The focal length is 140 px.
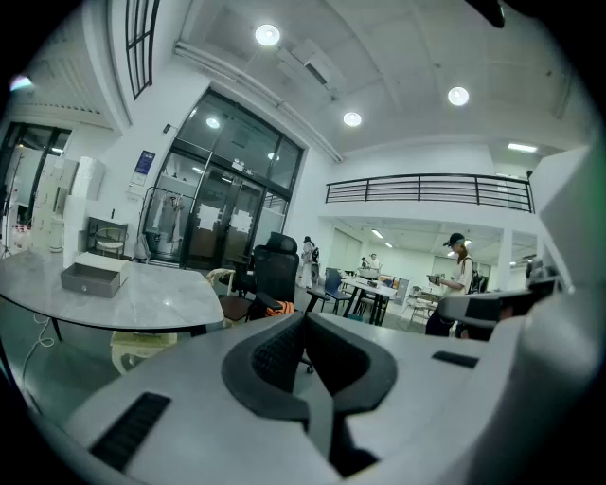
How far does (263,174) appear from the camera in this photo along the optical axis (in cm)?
376.2

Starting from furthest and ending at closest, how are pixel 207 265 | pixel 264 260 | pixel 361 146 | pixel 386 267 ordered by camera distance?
pixel 386 267, pixel 361 146, pixel 207 265, pixel 264 260

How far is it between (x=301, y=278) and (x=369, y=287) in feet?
8.20

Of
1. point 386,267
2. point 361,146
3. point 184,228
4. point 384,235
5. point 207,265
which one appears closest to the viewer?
point 184,228

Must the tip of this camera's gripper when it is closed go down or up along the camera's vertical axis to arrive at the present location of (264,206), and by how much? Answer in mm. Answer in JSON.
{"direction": "up", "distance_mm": 1110}

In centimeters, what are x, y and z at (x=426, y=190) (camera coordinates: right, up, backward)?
(314.3, 131.8, -281.2)

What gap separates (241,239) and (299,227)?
179.4cm

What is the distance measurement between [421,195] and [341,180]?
2.66 m

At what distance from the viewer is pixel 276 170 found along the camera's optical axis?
4022 millimetres

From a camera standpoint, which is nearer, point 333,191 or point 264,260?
point 264,260

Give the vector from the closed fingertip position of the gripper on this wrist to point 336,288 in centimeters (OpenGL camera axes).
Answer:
(64.1, -79.8, -245.4)

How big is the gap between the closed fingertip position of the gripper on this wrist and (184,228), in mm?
3588

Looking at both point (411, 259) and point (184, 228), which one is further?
point (411, 259)

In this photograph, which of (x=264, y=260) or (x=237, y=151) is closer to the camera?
(x=264, y=260)

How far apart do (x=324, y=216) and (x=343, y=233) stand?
6.351 ft

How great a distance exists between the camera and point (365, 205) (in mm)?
3844

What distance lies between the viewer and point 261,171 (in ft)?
12.16

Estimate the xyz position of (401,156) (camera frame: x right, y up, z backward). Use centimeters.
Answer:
(293.6, 256.1, -335.7)

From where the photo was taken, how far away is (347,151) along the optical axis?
446.6 cm

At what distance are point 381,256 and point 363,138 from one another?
5419mm

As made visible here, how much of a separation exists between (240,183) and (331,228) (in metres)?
3.72

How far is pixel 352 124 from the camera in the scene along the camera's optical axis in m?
3.26

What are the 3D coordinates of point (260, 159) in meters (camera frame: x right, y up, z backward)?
(-1.156, 2.359, -3.621)

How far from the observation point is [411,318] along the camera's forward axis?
104.20 inches

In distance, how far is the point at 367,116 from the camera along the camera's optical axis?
9.505 feet

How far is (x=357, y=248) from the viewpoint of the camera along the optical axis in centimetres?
743.7

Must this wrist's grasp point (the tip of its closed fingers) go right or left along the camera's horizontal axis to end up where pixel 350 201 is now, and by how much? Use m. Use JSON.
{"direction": "right", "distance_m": 1.521}
